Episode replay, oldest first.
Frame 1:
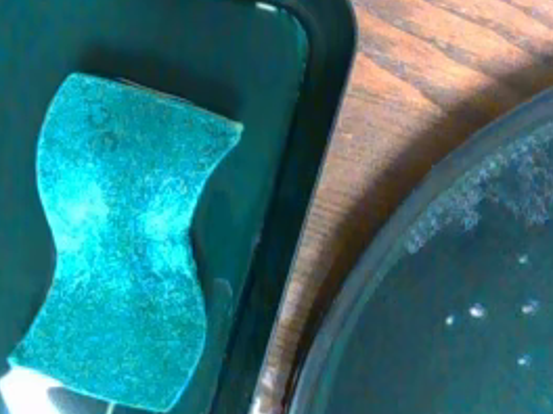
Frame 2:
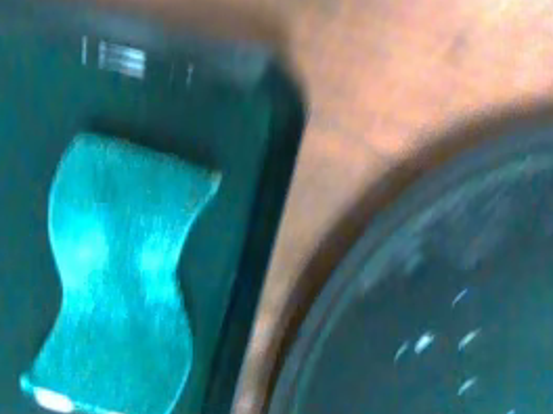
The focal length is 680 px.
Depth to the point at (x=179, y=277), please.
Around 326 millimeters.
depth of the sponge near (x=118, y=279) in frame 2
The depth is 301 millimeters.
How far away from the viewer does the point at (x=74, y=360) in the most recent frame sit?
The depth is 294 millimeters.
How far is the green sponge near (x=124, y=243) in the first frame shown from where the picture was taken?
I'd estimate 257 millimeters.
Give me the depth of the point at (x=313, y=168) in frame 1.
About 259 millimeters from the camera.
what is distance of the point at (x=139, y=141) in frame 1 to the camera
Close to 250 millimeters.
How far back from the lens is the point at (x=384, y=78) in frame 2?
356 millimeters from the camera.
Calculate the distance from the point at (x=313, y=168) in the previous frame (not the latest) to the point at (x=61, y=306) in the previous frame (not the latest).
About 111 millimeters apart.
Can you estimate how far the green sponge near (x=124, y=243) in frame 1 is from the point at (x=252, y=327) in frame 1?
Around 62 millimeters, point to point.
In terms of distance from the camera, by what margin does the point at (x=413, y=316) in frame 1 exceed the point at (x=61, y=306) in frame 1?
The point at (x=413, y=316) in frame 1 sits 40 millimeters further back.
